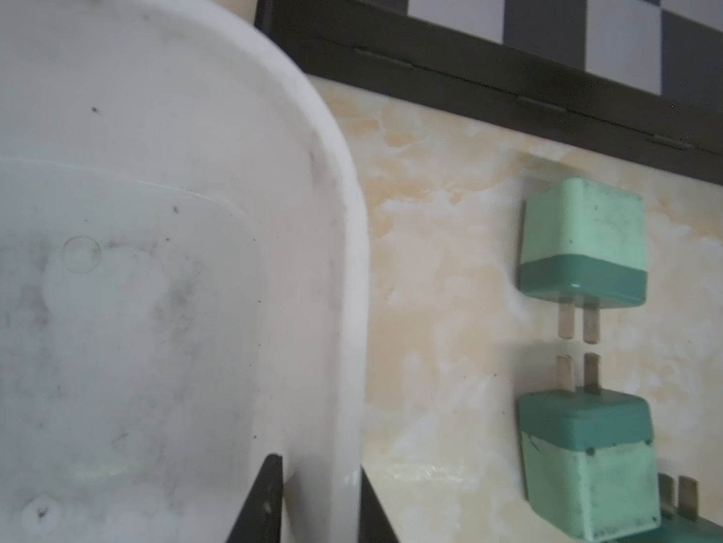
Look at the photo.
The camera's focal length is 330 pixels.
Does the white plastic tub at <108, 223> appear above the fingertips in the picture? yes
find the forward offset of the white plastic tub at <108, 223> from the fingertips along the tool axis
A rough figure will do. 0.05 m
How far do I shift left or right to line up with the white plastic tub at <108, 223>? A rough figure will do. 0.07 m to the left
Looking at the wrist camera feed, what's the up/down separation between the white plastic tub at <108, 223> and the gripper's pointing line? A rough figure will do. 0.05 m up
